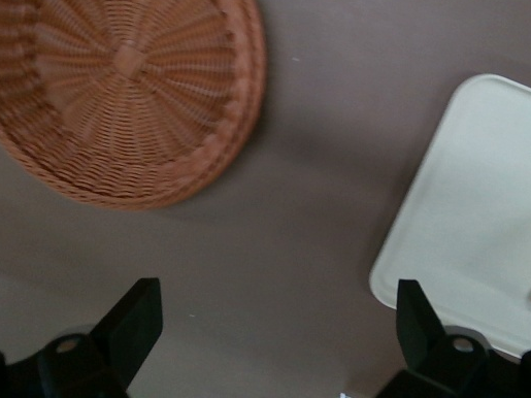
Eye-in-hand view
Give the depth of the tray near 495,183 relative to the camera. In cm, please. Roughly is fine. Reply in plain English. -> It's about 40 centimetres away.
Which way to the tray near 495,183 from the tool tip, left or right? Reply in plain English. -> Right!
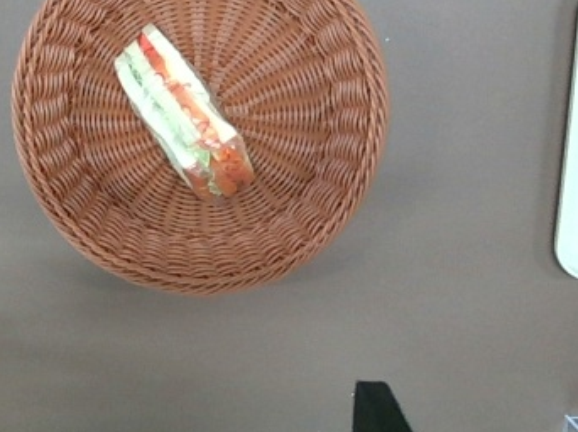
Give the depth of the basket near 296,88 relative to the camera. In cm, please. Roughly is fine. Reply in plain English. -> It's about 55 centimetres away.
Which way to the basket from the tool tip, left or right? Reply in plain English. -> Right!
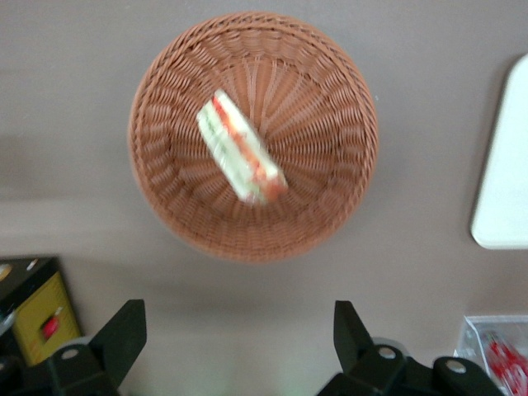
Give the depth of the tray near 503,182 relative to the camera. In cm, please. Roughly is fine. Reply in plain English. -> It's about 44 centimetres away.
Which way to the sandwich from the tool tip, left or right? Reply in plain English. -> Left!
